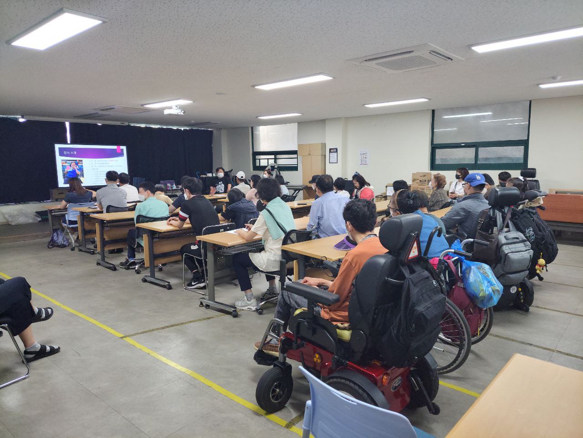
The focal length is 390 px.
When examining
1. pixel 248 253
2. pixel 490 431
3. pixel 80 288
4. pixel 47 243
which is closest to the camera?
pixel 490 431

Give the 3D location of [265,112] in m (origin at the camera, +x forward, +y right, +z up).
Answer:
(8.70, -0.58, 2.38)

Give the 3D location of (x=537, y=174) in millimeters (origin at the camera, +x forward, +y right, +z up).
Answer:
(7613, 4825, 861)

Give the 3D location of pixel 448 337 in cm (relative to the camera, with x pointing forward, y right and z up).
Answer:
(275, 111, -84)

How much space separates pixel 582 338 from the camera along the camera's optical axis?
3.28 meters

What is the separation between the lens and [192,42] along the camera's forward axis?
11.5 ft

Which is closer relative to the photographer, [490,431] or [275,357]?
[490,431]

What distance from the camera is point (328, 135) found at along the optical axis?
407 inches

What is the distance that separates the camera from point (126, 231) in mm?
6145

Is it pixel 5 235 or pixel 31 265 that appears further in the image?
pixel 5 235

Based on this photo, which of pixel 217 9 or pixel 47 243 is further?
pixel 47 243

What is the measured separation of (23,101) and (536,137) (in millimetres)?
9659

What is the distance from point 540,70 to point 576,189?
3.38 m

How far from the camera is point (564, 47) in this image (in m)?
3.84

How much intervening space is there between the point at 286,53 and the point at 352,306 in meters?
2.94

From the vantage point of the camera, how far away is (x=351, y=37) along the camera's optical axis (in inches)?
134

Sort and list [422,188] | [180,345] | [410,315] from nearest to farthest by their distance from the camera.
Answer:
[410,315], [180,345], [422,188]

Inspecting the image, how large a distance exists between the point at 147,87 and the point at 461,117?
6.46 meters

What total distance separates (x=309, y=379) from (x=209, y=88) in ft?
17.6

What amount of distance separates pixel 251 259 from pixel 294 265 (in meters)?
0.47

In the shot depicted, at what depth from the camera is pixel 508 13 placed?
9.48ft

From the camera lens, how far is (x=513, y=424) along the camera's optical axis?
3.48ft

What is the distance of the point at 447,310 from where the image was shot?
2.61 meters
